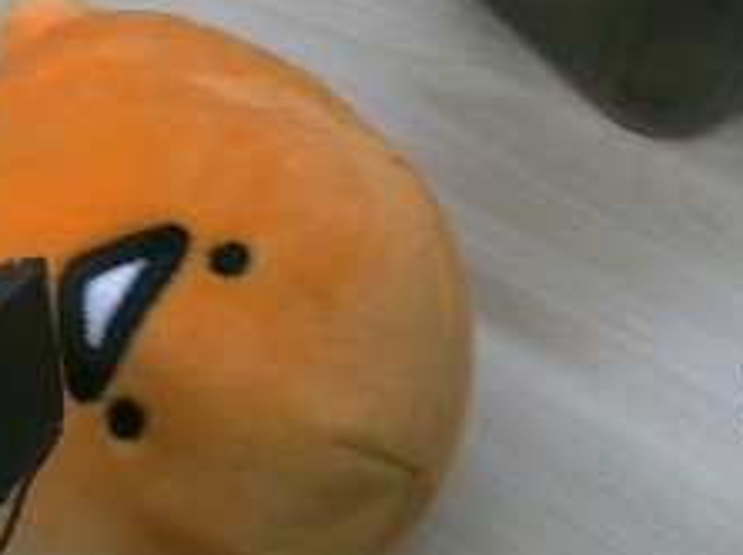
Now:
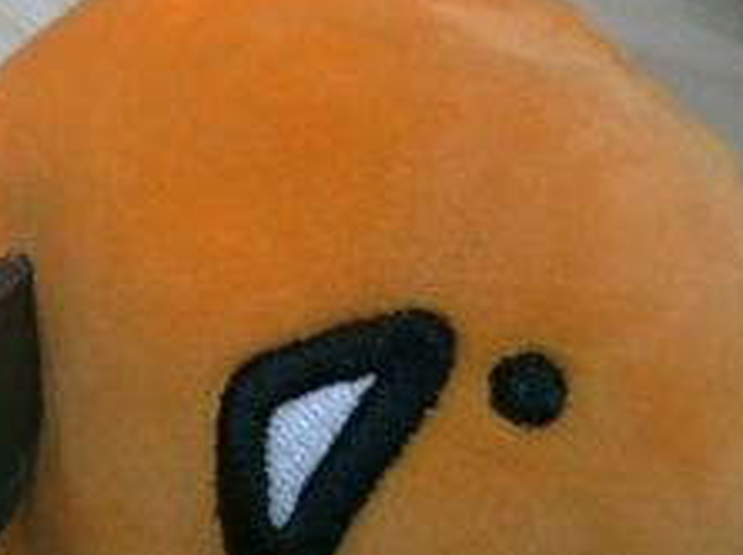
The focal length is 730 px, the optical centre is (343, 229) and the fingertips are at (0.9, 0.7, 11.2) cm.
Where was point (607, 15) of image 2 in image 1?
[404, 67]
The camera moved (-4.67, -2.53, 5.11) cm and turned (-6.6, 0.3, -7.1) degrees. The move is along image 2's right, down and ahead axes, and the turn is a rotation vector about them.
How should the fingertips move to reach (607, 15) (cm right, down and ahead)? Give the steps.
Match in image 1: (404, 67)
Lens distortion: small
Without the rotation = (404, 67) rotated by (6.6, -0.3, 7.1) degrees = (428, -15)
Shift in x = 428 - 607 = -179 px
Pixels from centre = 428 - 343 = 85 px
Depth = (focal length · move right - pixels from centre · move ahead) / shift = (730 · (-4.67) - 85 · 5.11) / (-179) = (-3409.1 - 434.35) / (-179) = -3843.45 / (-179) = 21.5 cm
Right of the camera = (x - centre x) · depth / focal length = (607 - 343) · 21.5 / 730 = 7.8 cm
Down from the camera = (y - centre y) · depth / focal length = (15 - 229) · 21.5 / 730 = -6.3 cm
Offset = (right, down, depth) - fingertips = (7.8, -6.3, 21.5) - (0.9, 0.7, 11.2) = (6.9, -7.0, 10.3) cm
Between the fingers? no
